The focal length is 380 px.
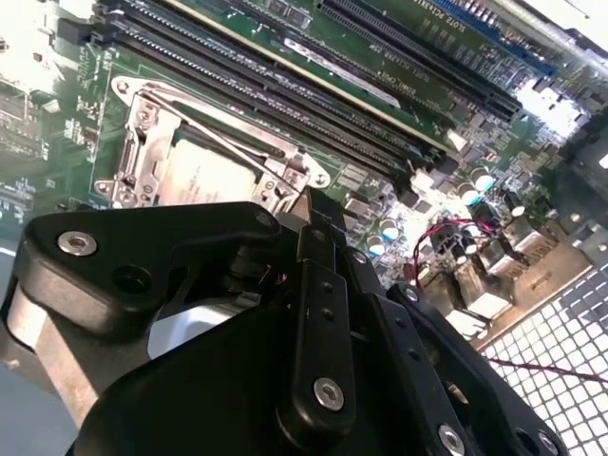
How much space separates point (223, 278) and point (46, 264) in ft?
0.153

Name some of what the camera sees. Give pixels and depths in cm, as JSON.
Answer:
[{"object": "cpu", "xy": [204, 176], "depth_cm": 17.3}]

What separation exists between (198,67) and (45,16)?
0.060m

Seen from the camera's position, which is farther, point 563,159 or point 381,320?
point 563,159

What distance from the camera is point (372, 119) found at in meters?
0.157

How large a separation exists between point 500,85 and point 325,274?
4.53 inches

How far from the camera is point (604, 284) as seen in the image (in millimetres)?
155

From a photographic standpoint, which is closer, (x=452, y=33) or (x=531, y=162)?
(x=452, y=33)

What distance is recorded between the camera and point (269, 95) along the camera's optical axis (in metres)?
0.154

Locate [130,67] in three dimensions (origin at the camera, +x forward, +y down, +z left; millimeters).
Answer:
(152, -65, 70)

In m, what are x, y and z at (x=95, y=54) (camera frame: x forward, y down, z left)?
(0.149, -0.069, 0.083)

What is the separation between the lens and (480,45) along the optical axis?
0.141m

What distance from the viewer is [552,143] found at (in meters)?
0.165

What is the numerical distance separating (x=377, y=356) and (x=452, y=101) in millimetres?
118

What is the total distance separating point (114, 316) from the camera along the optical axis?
0.064 m

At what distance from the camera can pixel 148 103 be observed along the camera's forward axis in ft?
0.513

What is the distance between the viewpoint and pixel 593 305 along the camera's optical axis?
0.156 m

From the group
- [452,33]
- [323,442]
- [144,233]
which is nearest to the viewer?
[323,442]
